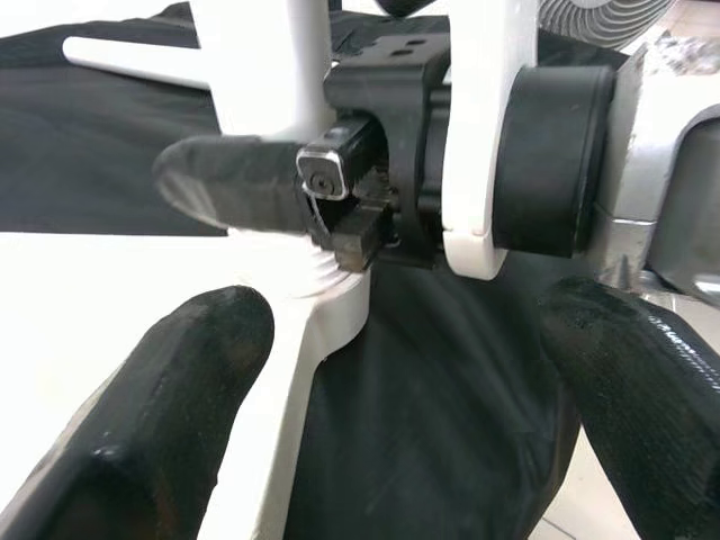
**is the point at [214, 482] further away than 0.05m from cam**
Yes

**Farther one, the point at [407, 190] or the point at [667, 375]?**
The point at [407, 190]

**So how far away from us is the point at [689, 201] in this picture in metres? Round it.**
Roughly 0.08m

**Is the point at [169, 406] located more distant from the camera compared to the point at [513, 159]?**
No

